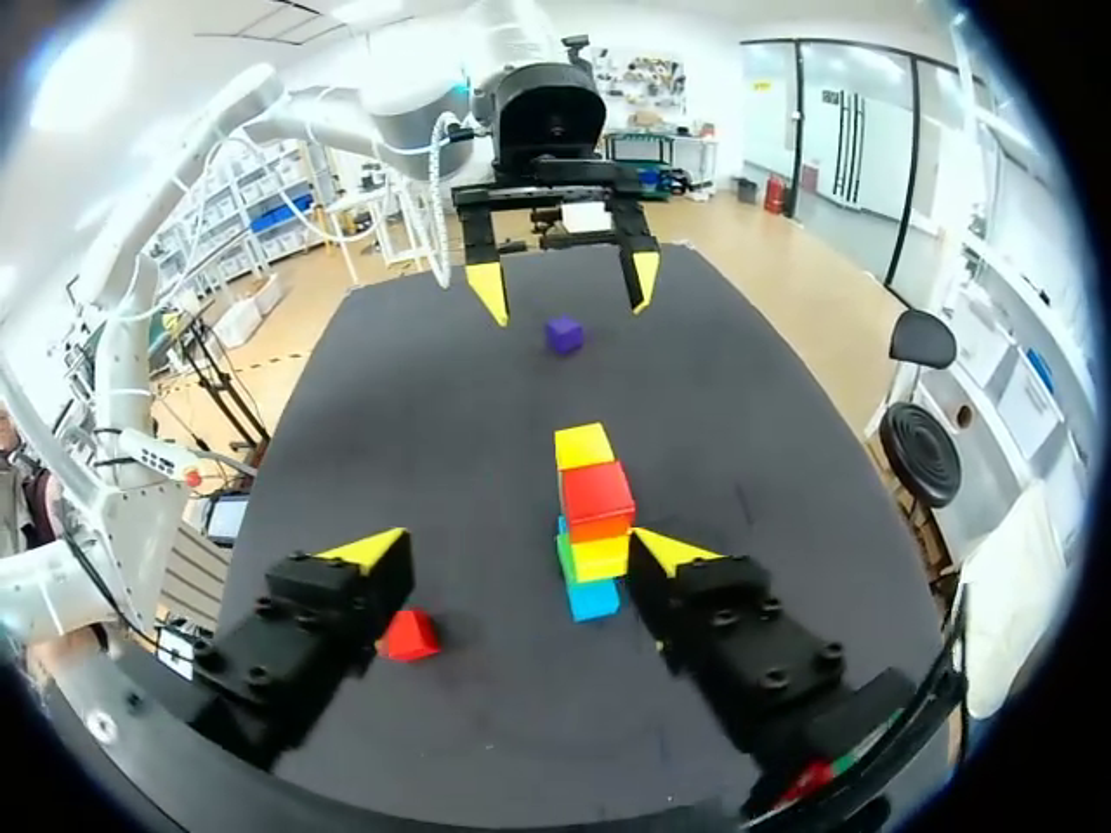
Question: Adding atmospheric haze in post, where far objects fade toward gray, which of the yellow cube at pixel (584,443) or the purple cube at pixel (565,330) would fade more toward gray?
(A) the purple cube (B) the yellow cube
Answer: A

Question: Which fits the blank to make this true, closer to or farther from: 'the purple cube at pixel (565,330) is ___ the camera than the yellow cube at pixel (584,443)'?
(A) farther from (B) closer to
Answer: A

